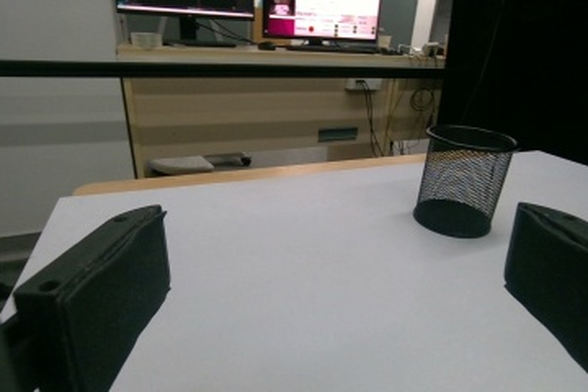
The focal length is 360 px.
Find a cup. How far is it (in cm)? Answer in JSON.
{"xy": [463, 182], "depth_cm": 34.3}
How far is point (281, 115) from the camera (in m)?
1.554
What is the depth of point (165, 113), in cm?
137.0
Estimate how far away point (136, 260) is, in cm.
7.4
